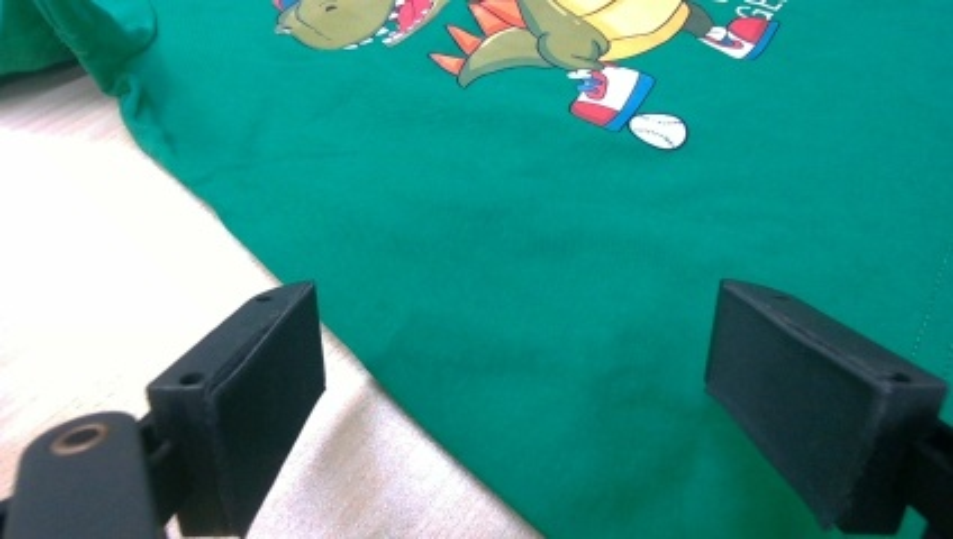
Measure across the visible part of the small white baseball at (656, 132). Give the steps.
Physical size ≈ 1.5 cm
Edges: (632, 132), (686, 132)
Apparent size = 686 - 632 = 54 px
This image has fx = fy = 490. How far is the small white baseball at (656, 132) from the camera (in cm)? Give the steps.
Depth = focal length * physical size / apparent size = 490 * 1.5 / 54 = 13.6 cm
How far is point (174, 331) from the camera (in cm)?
12.4
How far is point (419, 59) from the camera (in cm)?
15.8
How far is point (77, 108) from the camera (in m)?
0.18
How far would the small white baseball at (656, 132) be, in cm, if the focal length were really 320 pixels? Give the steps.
Depth = focal length * physical size / apparent size = 320 * 1.5 / 54 = 8.9 cm
